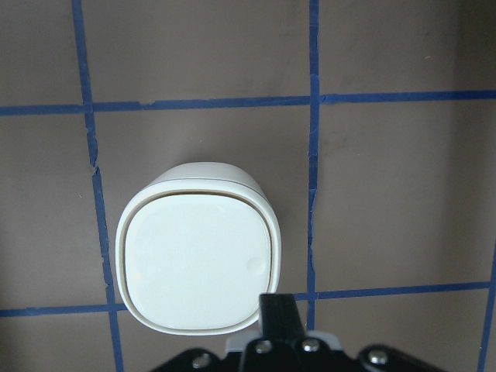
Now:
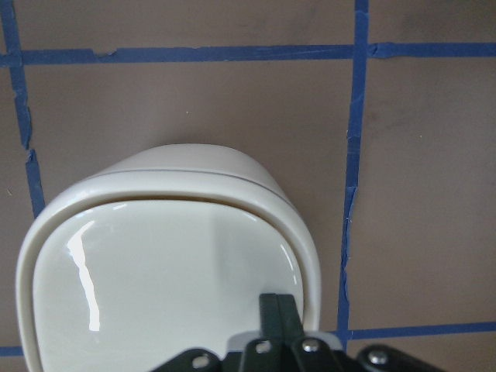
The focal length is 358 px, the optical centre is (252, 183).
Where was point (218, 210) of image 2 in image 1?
[224, 200]
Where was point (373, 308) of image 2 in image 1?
[332, 275]
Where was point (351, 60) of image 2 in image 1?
[309, 105]
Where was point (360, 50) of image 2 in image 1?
[314, 99]
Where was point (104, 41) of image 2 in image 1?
[147, 96]
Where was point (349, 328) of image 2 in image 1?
[316, 290]
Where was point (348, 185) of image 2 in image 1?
[310, 188]
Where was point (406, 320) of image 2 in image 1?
[356, 284]
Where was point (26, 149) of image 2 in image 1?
[93, 166]
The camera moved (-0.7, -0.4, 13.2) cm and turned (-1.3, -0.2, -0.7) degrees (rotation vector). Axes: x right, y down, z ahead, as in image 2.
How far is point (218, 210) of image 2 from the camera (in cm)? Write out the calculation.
Same point in image 1: (224, 200)
Lens distortion: small
Corrected for the turn = (224, 200) rotated by (1.3, 0.2, 0.7) degrees = (225, 192)
Disparity in y = 192 - 210 = -18 px
Pixels from centre = 192 - 183 = 9 px
Depth = (focal length * move down - pixels from centre * move ahead) / disparity = (358 * (-0.4) - 9 * 13.2) / (-18) = (-143.2 - 118.8) / (-18) = -262 / (-18) = 14.6 cm
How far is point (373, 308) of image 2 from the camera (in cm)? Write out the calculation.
Same point in image 1: (332, 275)
Lens distortion: small
Corrected for the turn = (332, 275) rotated by (1.3, 0.2, 0.7) degrees = (332, 267)
Disparity in x = 332 - 373 = -41 px
Pixels from centre = 332 - 252 = 80 px
Depth = (focal length * move right - pixels from centre * move ahead) / disparity = (358 * (-0.7) - 80 * 13.2) / (-41) = (-250.6 - 1056) / (-41) = -1306.6 / (-41) = 31.9 cm
